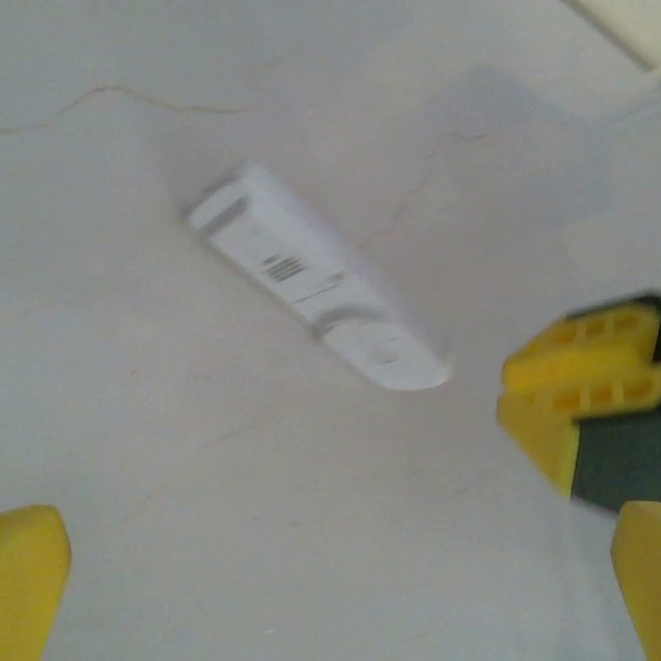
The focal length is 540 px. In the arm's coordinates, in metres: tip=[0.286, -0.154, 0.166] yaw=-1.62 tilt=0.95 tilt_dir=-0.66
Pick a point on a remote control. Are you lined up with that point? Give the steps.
Remote control: at (316, 282)
Going straight down, the gripper lands at: (94, 507)
Offset right in the image ≈ 0.083 m
Offset up in the image ≈ 0.100 m
Image right, in the arm's axes = (cos(yaw), sin(yaw)) = (cos(-1.62), sin(-1.62)) = (-0.049, -0.999)
Image up, in the arm's axes = (-sin(yaw), cos(yaw)) = (0.999, -0.049)
Move = offset right * image right + offset up * image up = 0.083 * (-0.049, -0.999) + 0.100 * (0.999, -0.049) = (0.096, -0.088) m
Target = tip + move = (0.286, -0.154) + (0.096, -0.088) = (0.382, -0.242) m
Distance to move = sqrt(0.096^2 + (-0.088)^2) = 0.130 m
Lined up (within 0.02 m)? 0.130 >= 0.02, so no
